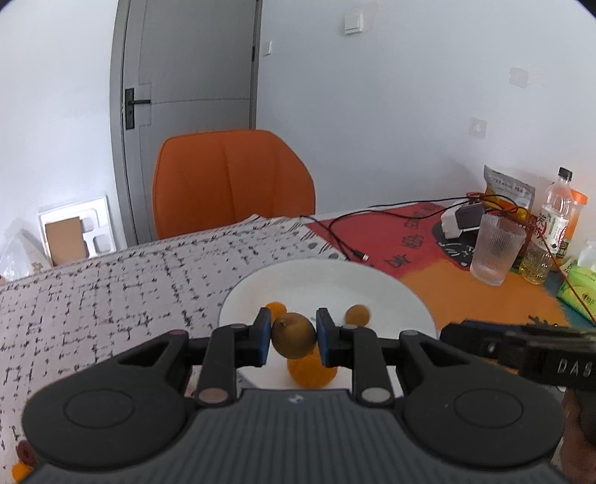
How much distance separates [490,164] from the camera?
1.882 feet

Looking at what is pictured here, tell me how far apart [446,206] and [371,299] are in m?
0.576

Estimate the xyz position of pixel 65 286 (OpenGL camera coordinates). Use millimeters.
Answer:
(-331, -54, -292)

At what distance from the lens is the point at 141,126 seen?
121.6 centimetres

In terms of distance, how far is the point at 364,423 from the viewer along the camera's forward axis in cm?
5.0

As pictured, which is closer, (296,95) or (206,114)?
(296,95)

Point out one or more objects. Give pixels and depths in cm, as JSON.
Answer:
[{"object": "round brownish-yellow fruit", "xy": [294, 335], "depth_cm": 12.2}]

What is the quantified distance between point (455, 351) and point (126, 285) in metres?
0.362

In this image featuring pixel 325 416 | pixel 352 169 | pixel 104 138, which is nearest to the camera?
pixel 325 416

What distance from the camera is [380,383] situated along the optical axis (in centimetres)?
6.4

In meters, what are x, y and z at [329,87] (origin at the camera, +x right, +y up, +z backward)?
(0.138, 0.664, -0.998)

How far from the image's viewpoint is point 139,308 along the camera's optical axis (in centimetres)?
27.9

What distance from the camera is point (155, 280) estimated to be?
0.327 m

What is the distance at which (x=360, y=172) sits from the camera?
3.266 ft

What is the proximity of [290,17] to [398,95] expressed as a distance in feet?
2.731

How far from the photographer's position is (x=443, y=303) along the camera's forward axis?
0.332 m

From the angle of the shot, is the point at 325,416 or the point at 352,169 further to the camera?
the point at 352,169

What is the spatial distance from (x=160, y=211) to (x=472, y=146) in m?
0.801
